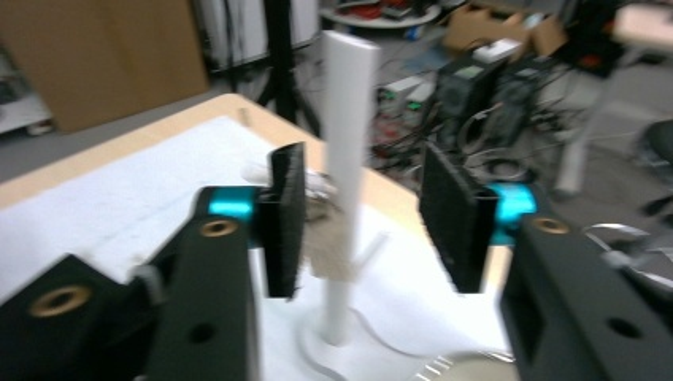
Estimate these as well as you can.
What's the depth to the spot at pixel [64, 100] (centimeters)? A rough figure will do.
148 centimeters
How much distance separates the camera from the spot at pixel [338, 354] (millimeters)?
278 millimeters
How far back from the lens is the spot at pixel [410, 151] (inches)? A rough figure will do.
62 inches
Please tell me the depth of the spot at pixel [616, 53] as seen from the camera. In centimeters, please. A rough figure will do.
209 centimeters
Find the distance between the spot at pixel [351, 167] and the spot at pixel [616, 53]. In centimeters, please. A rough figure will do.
271 centimeters
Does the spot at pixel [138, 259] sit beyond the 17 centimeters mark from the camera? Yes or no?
yes
